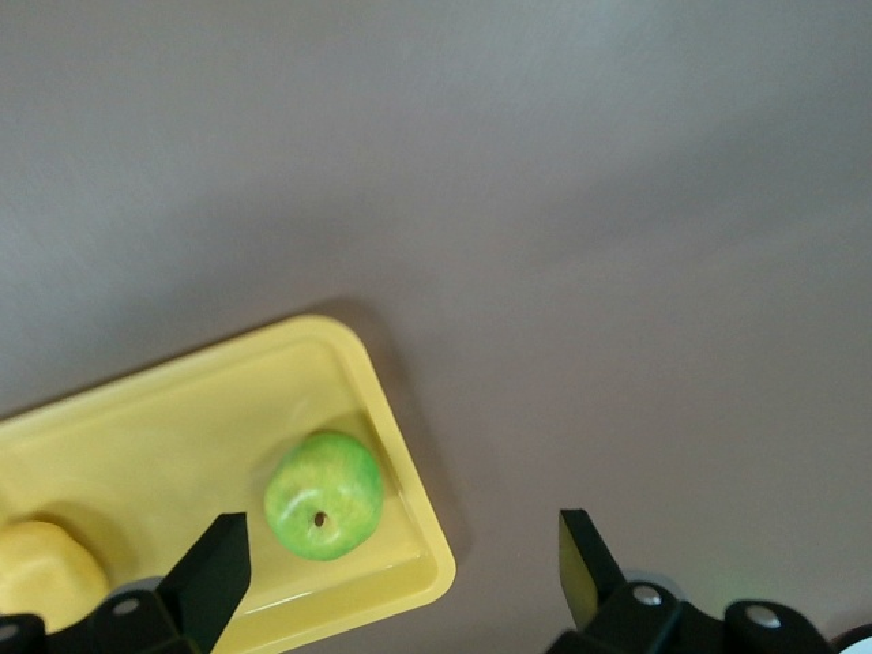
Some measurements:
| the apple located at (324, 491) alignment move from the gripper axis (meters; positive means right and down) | (-0.060, 0.062) |
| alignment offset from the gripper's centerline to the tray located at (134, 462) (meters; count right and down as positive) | (-0.212, 0.064) |
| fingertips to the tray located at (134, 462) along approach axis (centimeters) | 21.8 |
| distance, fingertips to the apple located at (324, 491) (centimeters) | 18.5 |
